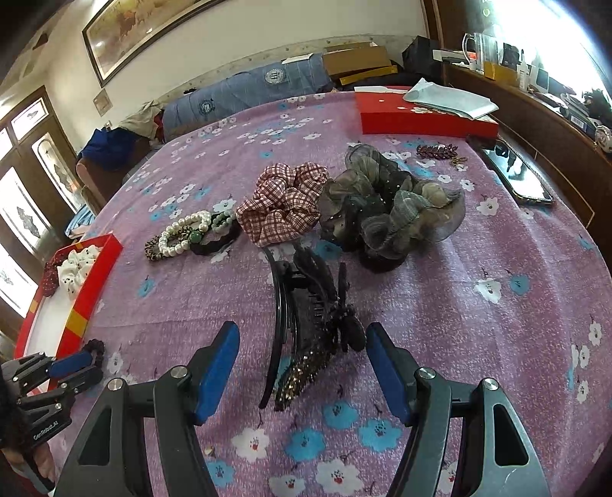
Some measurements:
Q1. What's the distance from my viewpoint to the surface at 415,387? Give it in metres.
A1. 0.067

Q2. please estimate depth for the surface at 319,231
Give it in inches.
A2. 7.7

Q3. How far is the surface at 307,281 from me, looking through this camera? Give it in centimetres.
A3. 13.7

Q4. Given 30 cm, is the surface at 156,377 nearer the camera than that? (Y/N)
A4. Y

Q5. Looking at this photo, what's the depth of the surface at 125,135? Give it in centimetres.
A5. 124.0

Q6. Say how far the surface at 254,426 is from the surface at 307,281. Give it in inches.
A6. 3.7

